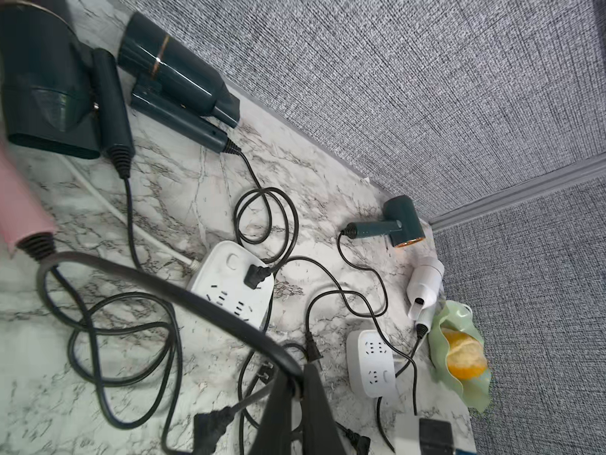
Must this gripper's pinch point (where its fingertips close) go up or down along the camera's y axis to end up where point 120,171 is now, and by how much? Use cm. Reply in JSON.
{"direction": "up", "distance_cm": 10.8}

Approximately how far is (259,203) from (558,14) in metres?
0.538

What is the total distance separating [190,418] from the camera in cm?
25.6

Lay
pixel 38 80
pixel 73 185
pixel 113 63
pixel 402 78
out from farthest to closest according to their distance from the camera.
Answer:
pixel 402 78 > pixel 113 63 > pixel 73 185 > pixel 38 80

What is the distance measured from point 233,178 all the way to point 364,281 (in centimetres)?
32.6

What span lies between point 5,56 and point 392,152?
0.658m

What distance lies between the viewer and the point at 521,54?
0.466 meters

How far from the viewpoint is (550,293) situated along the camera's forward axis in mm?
657

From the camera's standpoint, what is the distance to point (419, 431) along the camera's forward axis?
0.197m

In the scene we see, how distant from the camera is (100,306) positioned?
0.234 metres

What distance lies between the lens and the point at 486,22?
0.426 m

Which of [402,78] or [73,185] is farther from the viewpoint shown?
[402,78]

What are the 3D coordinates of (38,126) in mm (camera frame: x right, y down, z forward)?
(-232, -82, 212)

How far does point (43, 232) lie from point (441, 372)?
691mm

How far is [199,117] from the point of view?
0.346m

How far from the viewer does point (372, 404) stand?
43.6 cm

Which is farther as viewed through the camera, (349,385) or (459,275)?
(459,275)

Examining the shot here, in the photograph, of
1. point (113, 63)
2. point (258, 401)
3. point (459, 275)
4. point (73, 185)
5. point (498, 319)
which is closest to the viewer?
point (258, 401)

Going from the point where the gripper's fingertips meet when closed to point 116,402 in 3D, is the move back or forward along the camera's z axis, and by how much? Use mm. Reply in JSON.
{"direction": "forward", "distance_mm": 127}

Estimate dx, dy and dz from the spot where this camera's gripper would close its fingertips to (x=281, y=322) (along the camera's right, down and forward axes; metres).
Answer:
(-0.028, 0.078, 0.271)

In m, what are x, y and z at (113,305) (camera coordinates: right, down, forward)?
(-0.189, 0.073, 0.241)

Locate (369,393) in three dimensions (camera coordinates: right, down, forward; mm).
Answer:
(103, 243, 398)

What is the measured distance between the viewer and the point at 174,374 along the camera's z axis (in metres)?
0.258

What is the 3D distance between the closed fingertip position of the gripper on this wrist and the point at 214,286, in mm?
216

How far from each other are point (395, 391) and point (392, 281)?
21.0 cm

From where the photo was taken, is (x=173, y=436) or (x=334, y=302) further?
(x=334, y=302)

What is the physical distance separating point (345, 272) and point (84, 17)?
20.63 inches
